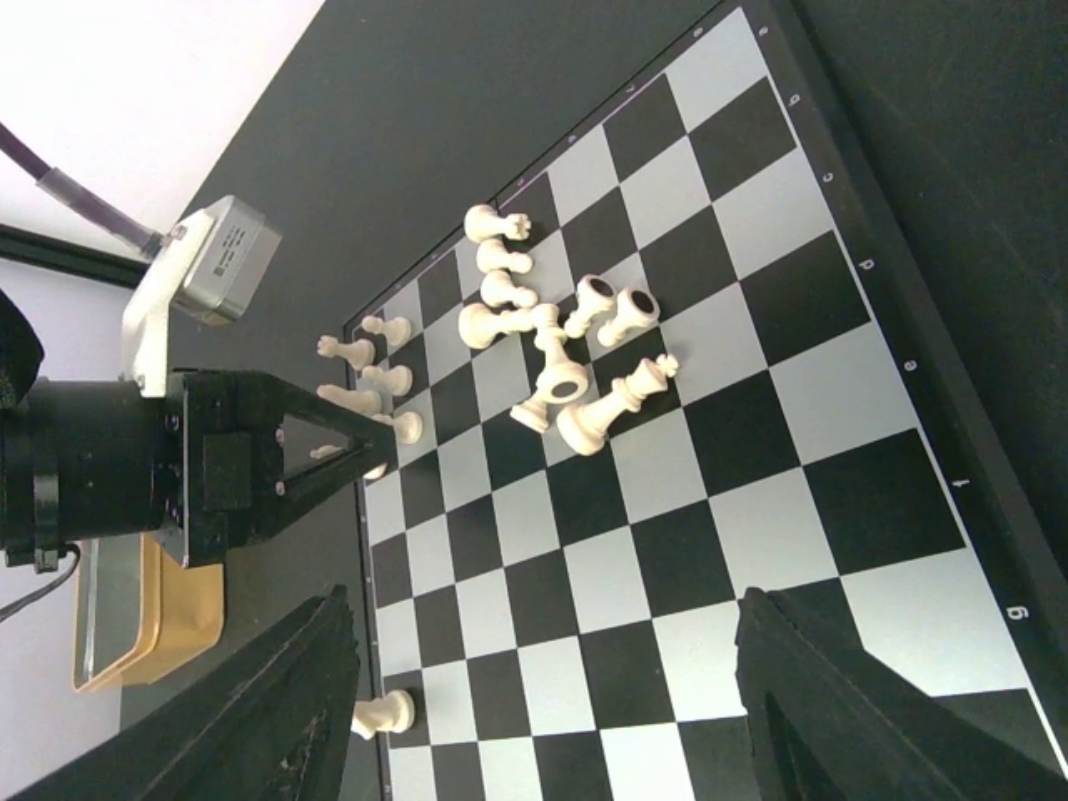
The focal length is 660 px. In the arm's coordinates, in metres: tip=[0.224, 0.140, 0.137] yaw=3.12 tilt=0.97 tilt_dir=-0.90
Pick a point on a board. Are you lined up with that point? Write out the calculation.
Board: at (554, 591)
Going straight down, the gripper lands at: (833, 597)
Gap right in the image ≈ -0.101 m
Gap up in the image ≈ -0.002 m
Image right, in the arm's axes = (cos(yaw), sin(yaw)) = (cos(3.12), sin(3.12)) = (-1.000, 0.022)
Image up, in the arm's axes = (-sin(yaw), cos(yaw)) = (-0.022, -1.000)
Move = gap right × image right + gap up × image up = -0.101 × (-1.000, 0.022) + (-0.002) × (-0.022, -1.000) = (0.101, 0.000) m
New position = tip + move = (0.224, 0.140) + (0.101, 0.000) = (0.325, 0.140) m
Distance to move = √(0.101² + 0.000²) = 0.101 m
Lined up (within 0.02 m)? 0.101 ≥ 0.02, so no
